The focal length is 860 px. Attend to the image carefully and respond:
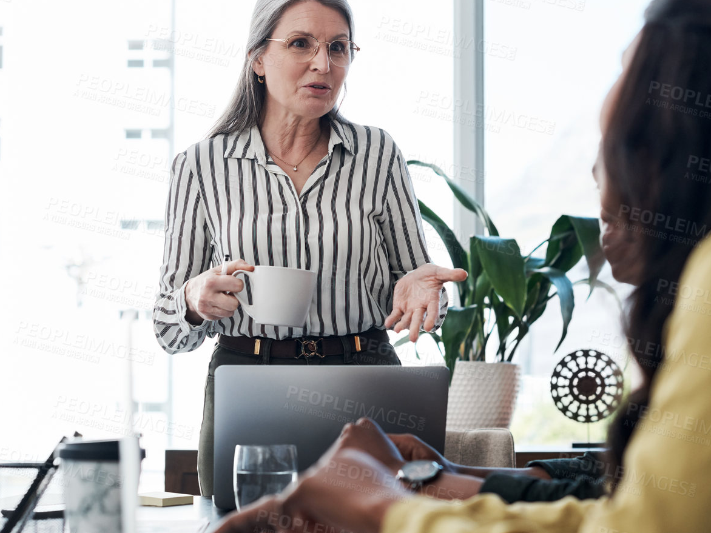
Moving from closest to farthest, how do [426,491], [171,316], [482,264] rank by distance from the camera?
[426,491]
[171,316]
[482,264]

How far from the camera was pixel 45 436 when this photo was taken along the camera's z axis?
10.4ft

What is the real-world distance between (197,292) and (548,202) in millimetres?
1815

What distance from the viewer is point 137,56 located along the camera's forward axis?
3172 mm

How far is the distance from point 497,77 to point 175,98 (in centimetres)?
116

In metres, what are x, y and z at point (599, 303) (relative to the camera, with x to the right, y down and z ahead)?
(0.81, 0.12, 2.82)

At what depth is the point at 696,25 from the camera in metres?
0.73

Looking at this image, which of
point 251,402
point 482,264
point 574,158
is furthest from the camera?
point 574,158

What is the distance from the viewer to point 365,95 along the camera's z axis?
311 cm

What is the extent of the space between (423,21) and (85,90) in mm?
1243

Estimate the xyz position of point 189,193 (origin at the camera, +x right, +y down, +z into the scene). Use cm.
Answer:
(-36, -16, 186)

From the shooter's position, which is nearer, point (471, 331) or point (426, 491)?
point (426, 491)

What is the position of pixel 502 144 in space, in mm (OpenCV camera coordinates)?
(525, -438, 3069)

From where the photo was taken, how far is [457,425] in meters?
2.34

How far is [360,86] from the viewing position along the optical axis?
123 inches

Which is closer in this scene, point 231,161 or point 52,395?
point 231,161

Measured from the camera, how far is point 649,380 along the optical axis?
82 centimetres

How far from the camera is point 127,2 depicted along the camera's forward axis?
126 inches

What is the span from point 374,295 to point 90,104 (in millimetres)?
1753

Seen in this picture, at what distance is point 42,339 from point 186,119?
0.95 m

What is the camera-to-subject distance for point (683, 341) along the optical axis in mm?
601

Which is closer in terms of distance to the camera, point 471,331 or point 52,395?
point 471,331

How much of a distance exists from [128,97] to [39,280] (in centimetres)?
74
